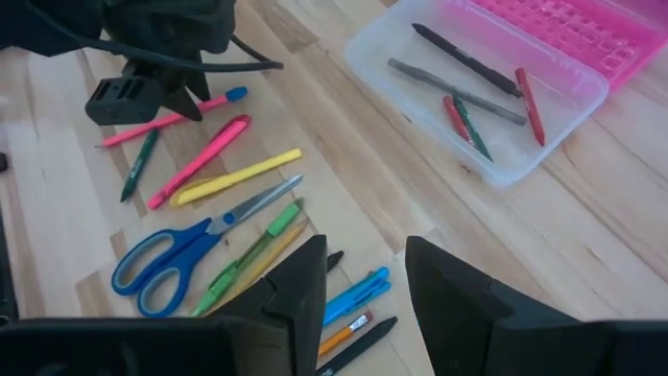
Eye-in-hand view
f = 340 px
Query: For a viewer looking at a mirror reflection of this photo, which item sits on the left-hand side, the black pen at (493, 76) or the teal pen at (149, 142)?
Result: The black pen.
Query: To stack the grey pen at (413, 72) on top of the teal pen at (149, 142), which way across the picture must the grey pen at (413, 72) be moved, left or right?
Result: Left.
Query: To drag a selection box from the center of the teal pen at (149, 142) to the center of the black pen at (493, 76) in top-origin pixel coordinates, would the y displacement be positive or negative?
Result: Negative.
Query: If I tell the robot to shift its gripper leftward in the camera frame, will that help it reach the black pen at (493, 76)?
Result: No.
